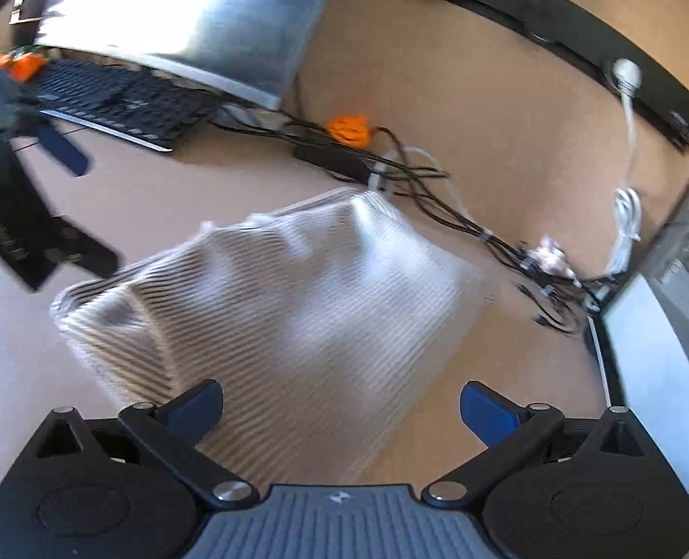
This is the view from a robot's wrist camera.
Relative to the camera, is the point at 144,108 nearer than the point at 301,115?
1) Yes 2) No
1)
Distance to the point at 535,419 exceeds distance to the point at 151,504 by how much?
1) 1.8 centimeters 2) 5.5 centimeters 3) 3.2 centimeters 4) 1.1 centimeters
3)
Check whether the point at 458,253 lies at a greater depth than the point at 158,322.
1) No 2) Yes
2)
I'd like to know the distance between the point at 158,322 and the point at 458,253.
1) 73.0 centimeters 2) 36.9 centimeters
2)
